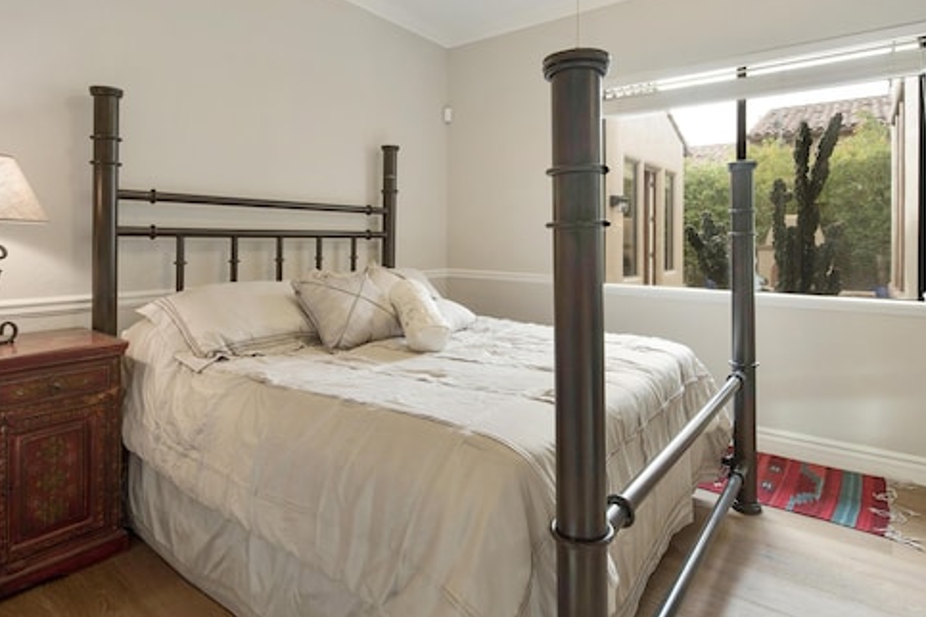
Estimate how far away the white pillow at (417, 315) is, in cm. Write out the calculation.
Edge pixels: (407, 278), (434, 352)
True size ≈ 33.5 cm
Size in the image = √((434 - 407)² + (352 - 278)²) = 79 px
Focal length ≈ 530 px
Distance = focal length · true size / size in the image = 530 · 33.5 / 79 = 224.7 cm
